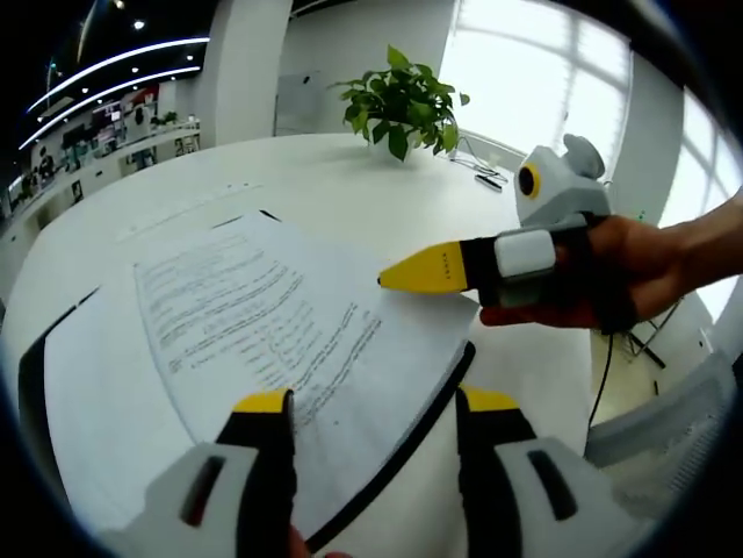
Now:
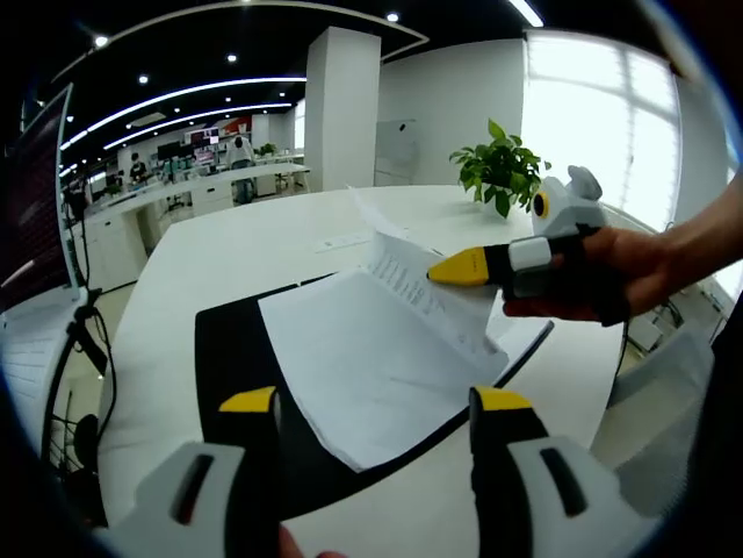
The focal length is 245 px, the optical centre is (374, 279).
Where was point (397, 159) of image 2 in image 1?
[299, 114]
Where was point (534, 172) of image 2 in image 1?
[446, 106]
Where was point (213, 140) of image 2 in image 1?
[114, 116]
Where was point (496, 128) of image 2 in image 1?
[397, 55]
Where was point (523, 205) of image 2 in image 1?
[428, 145]
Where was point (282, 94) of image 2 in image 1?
[190, 57]
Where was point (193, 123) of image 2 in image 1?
[101, 102]
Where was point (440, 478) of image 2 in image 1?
out of view
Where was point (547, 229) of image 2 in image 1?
moved
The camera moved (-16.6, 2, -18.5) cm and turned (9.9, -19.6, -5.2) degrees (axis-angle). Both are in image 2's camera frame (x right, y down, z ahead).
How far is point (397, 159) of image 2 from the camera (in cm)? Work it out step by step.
Same point in image 1: (299, 114)
Lens distortion: too large to triangulate
Estimated depth ≈ 323.1 cm
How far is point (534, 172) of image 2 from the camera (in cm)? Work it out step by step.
Same point in image 1: (446, 106)
Lens distortion: too large to triangulate
Estimated depth ≈ 73.7 cm
